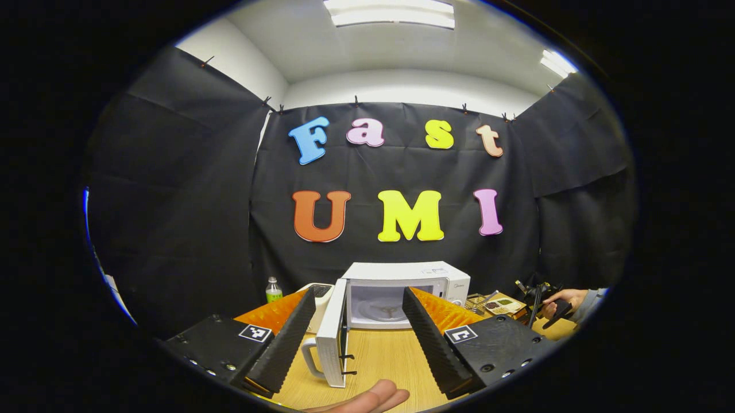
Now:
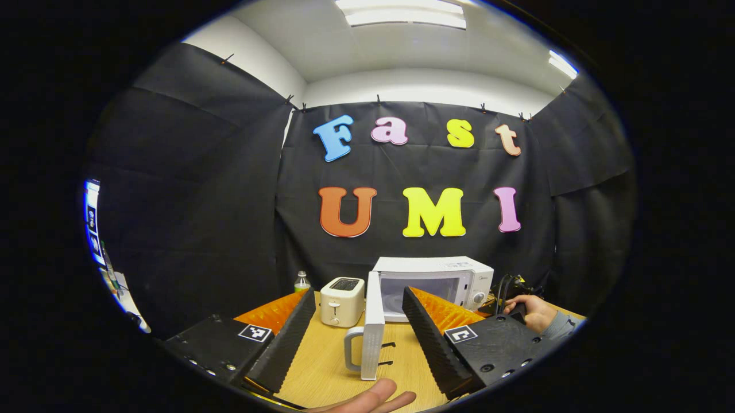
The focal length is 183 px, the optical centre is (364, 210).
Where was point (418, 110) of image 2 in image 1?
[396, 111]
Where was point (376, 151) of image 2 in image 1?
[351, 153]
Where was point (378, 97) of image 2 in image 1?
[355, 98]
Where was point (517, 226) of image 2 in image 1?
[498, 229]
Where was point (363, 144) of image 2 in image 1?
[339, 146]
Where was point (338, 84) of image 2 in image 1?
[319, 85]
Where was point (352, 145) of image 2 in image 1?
[327, 148]
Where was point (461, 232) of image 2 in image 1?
[439, 235]
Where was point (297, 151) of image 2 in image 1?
[272, 154]
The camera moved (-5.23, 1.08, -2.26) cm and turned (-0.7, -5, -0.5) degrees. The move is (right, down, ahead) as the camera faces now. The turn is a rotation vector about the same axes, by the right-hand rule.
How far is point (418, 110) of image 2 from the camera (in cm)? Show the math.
In image 1: (396, 111)
Lens distortion: too large to triangulate
Depth by eye: about 96.3 cm
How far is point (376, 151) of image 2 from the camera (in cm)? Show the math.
In image 1: (351, 153)
Lens distortion: too large to triangulate
Depth by eye: about 96.2 cm
